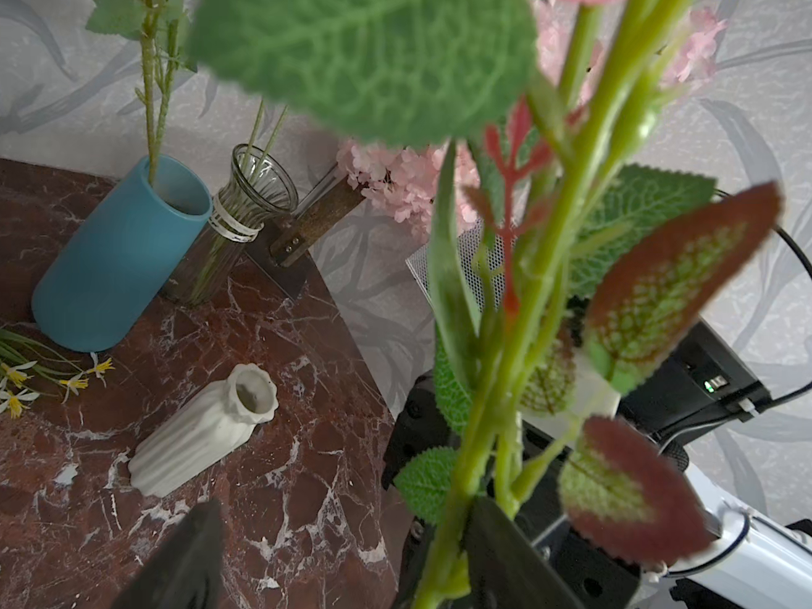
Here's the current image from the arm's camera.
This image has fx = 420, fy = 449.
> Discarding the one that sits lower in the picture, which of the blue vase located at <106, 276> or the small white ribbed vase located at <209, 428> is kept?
the blue vase
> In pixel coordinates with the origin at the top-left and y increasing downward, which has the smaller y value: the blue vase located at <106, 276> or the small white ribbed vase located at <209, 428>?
the blue vase
